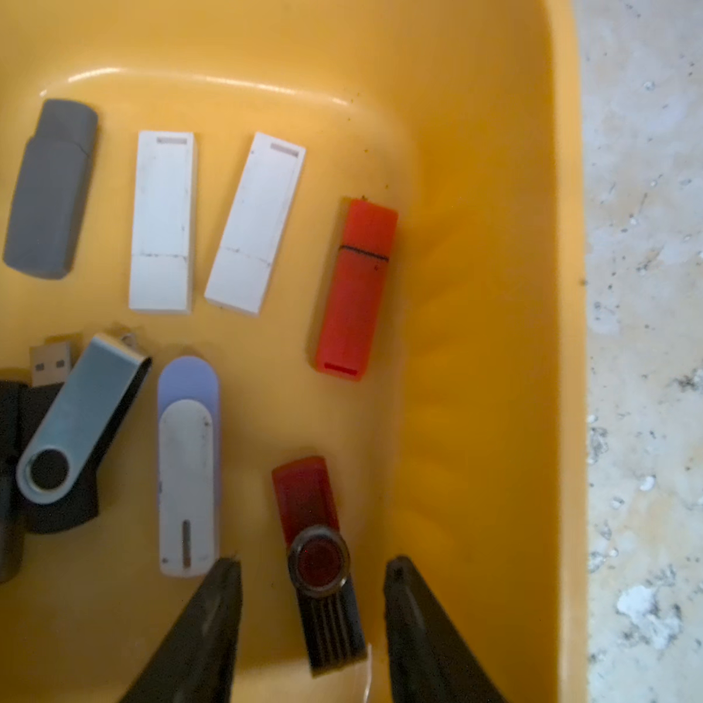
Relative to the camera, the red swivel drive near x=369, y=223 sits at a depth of 133 mm.
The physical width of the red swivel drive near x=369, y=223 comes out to 17 mm.
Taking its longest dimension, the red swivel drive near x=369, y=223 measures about 56 mm.
